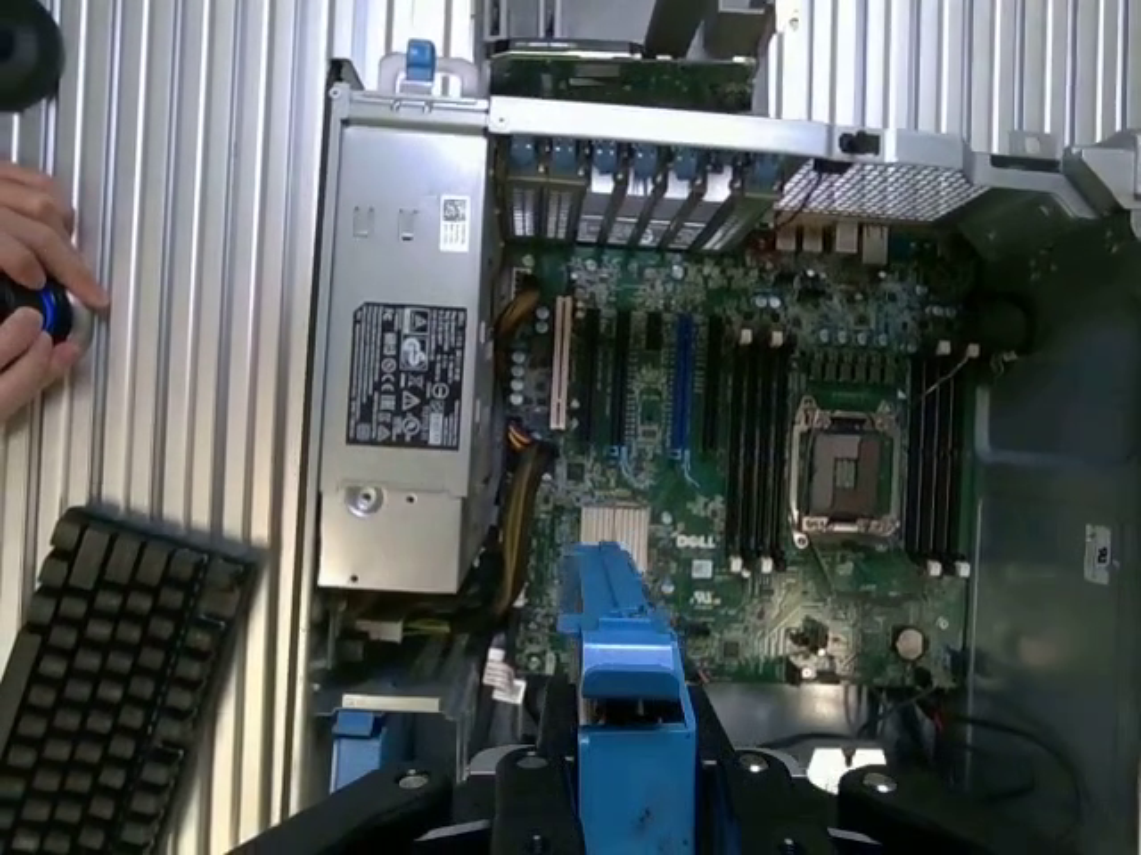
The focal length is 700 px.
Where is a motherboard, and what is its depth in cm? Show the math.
Pixel: (749, 462)
Edges: (742, 255), (742, 679)
Size in the image = 679 − 255 = 424 px
Physical size ≈ 28.7 cm
Distance = focal length × physical size / size in the image = 700 × 28.7 / 424 = 47.4 cm
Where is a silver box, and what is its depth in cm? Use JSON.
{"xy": [402, 357], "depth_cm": 31.6}
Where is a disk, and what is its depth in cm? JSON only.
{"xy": [630, 697], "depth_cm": 11.2}
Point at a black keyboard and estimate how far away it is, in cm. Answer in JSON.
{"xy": [107, 697], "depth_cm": 43.6}
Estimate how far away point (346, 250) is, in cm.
31.5
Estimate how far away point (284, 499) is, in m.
0.479
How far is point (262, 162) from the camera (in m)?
0.477
